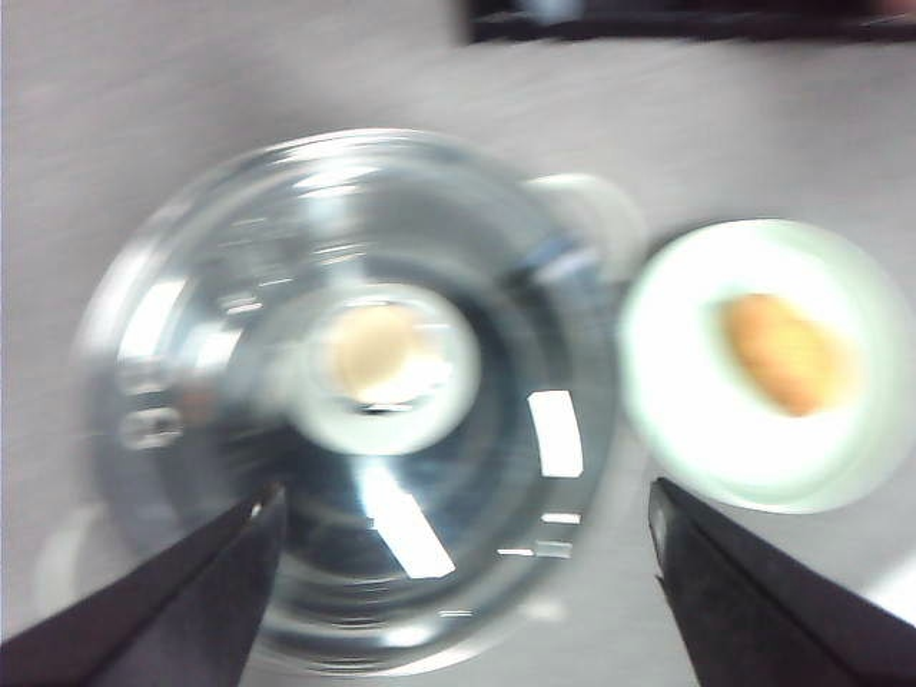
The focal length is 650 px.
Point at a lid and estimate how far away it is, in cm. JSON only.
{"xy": [348, 321], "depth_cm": 24.3}
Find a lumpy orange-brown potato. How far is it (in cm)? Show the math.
Position in the image: (796, 361)
Edges: (756, 383), (811, 320)
Apparent size = √((811 − 756)² + (383 − 320)²) = 84 px
Physical size ≈ 5.4 cm
Distance from the camera = focal length × physical size / apparent size = 650 × 5.4 / 84 = 41.8 cm
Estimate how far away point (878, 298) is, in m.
0.506
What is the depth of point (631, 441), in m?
0.454
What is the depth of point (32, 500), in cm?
39.4
